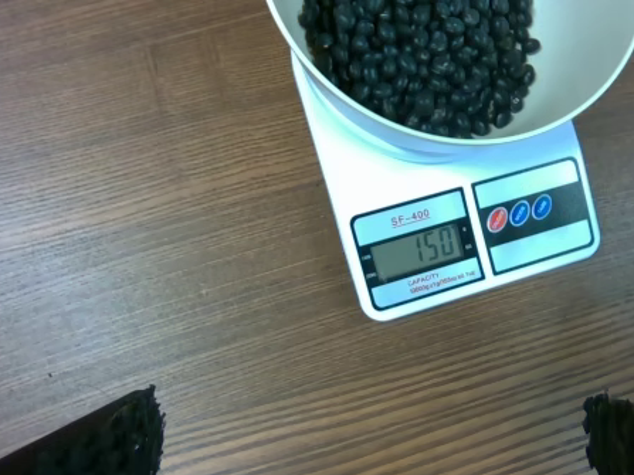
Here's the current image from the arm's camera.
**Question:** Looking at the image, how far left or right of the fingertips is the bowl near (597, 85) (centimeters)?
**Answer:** 8.9 cm right

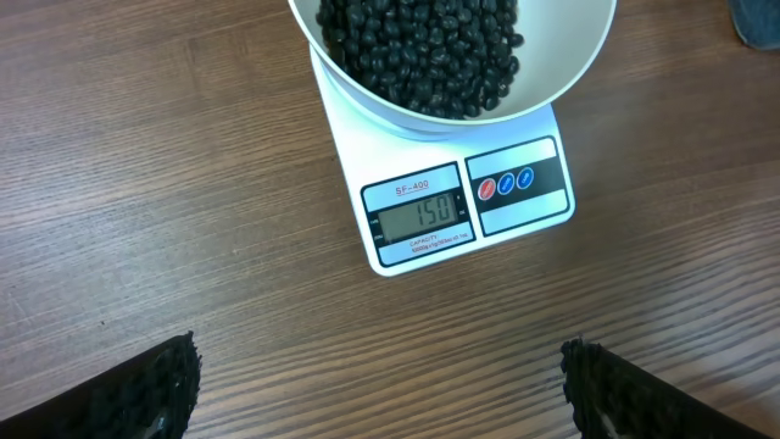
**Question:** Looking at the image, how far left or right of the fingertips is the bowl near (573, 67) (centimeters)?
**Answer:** 9.2 cm right

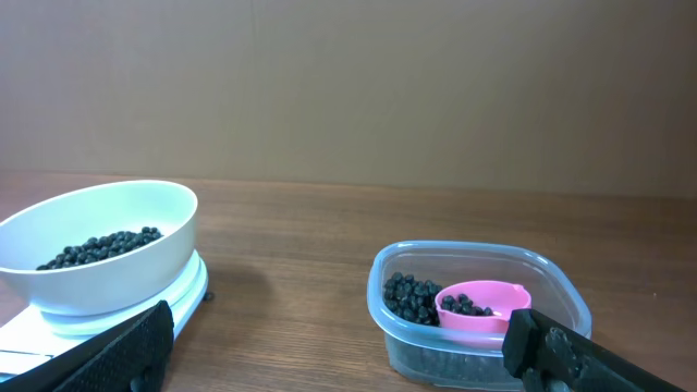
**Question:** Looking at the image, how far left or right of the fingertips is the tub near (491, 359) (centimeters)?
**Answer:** 9.9 cm right

